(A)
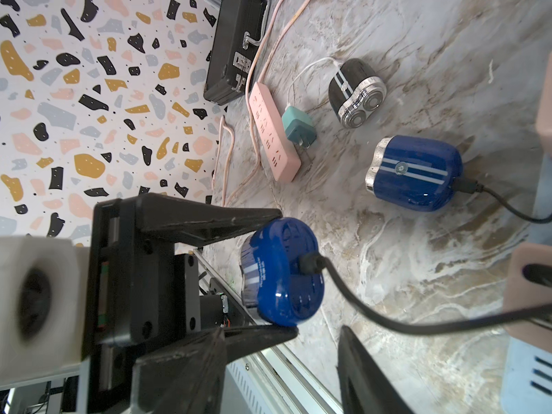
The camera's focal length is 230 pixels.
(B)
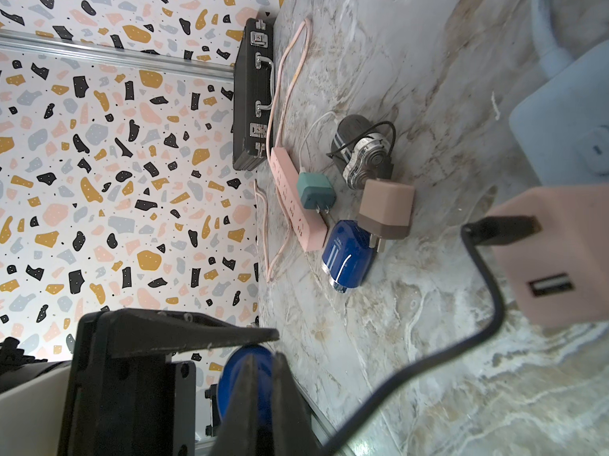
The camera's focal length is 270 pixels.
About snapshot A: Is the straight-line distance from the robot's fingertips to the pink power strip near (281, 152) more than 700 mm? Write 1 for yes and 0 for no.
0

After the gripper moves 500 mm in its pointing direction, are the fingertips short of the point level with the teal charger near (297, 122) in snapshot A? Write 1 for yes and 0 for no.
0

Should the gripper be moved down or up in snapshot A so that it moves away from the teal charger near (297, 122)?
down

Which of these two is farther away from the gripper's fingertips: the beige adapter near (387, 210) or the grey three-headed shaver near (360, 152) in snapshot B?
grey three-headed shaver

